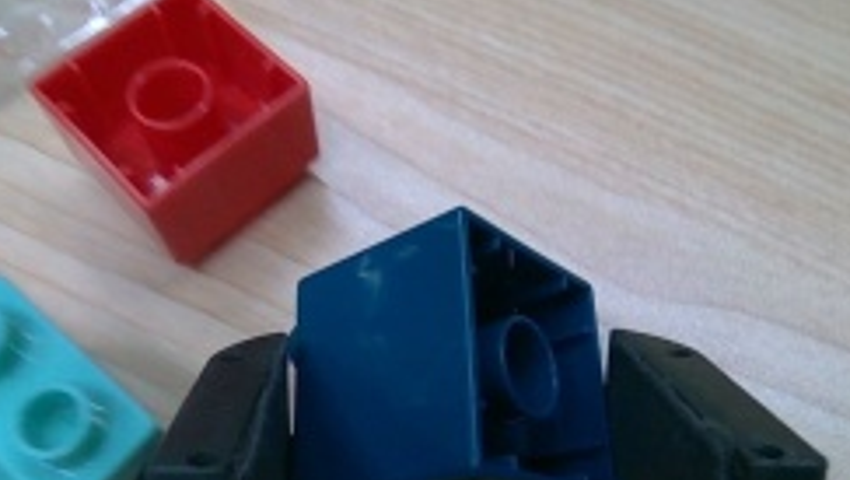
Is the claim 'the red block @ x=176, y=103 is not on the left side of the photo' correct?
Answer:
no
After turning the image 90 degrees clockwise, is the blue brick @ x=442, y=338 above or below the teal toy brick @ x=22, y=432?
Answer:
below
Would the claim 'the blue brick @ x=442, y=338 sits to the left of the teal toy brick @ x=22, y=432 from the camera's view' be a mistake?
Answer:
yes
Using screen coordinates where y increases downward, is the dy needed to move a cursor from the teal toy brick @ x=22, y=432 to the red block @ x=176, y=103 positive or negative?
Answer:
negative
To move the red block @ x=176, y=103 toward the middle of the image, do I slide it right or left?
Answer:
right
